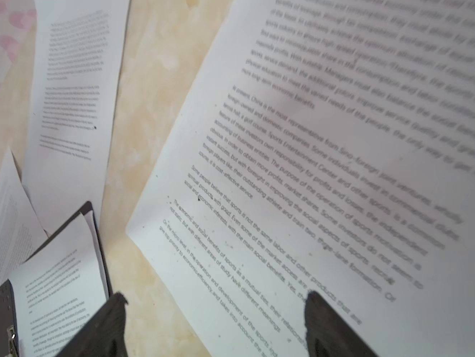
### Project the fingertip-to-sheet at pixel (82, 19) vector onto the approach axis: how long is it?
29.1 centimetres

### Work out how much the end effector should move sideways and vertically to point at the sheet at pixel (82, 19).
left 16.1 centimetres; up 10.7 centimetres

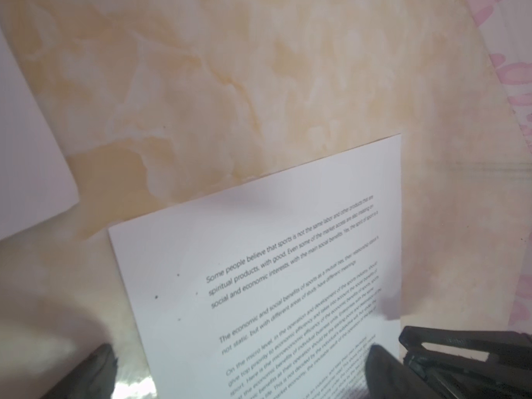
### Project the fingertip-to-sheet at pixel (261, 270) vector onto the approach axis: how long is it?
4.7 centimetres

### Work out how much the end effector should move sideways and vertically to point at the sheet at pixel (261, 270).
right 1.3 centimetres; up 0.1 centimetres

